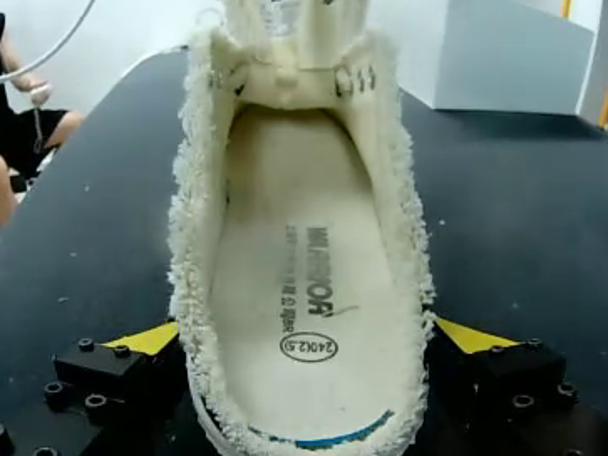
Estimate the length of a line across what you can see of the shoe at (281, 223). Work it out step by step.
Actual size ≈ 8.0 cm
Edge pixels: (169, 227), (422, 220)
Size in the image = sqrt((422 - 169)^2 + (227 - 220)^2) = 253 px
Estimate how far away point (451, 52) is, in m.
0.333
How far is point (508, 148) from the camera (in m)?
0.298
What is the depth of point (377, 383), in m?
0.089
